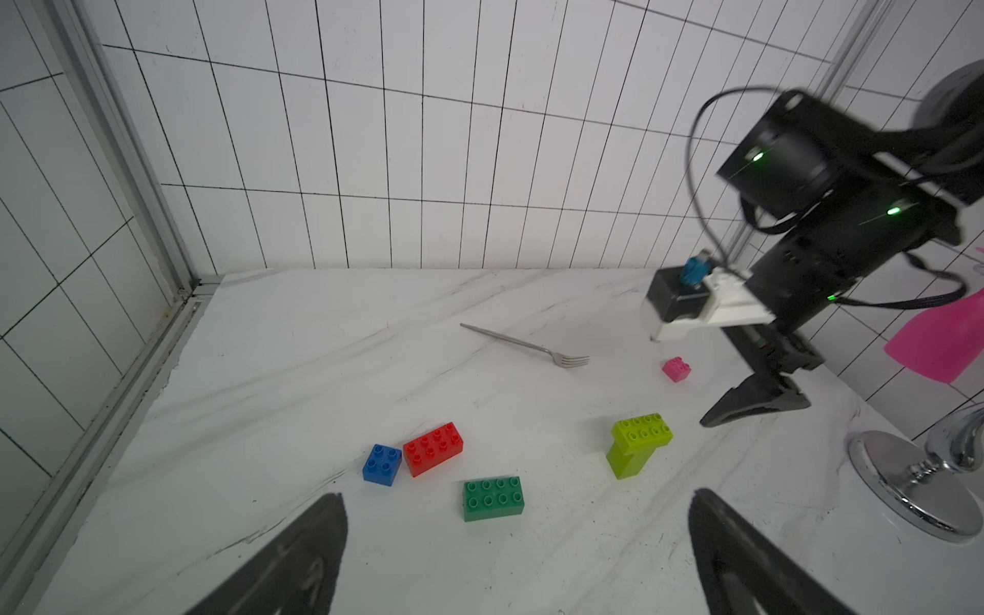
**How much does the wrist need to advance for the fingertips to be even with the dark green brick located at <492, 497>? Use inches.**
6.9 inches.

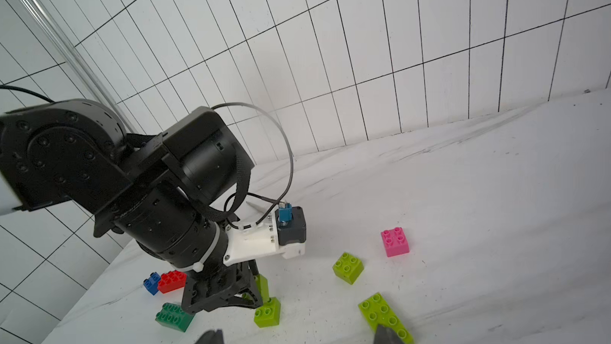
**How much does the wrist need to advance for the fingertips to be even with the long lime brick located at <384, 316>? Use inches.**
5.9 inches.

